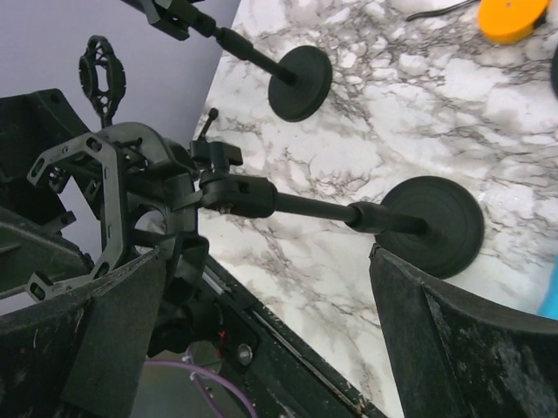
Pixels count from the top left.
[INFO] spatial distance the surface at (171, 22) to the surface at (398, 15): 10.6 inches
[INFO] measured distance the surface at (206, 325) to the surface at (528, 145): 18.2 inches
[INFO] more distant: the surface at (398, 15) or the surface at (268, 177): The surface at (268, 177)
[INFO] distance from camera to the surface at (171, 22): 12.3 inches
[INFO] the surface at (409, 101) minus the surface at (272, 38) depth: -6.4 inches
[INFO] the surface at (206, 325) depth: 20.4 inches
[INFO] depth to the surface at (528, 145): 12.2 inches
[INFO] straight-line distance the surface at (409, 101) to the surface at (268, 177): 8.9 inches
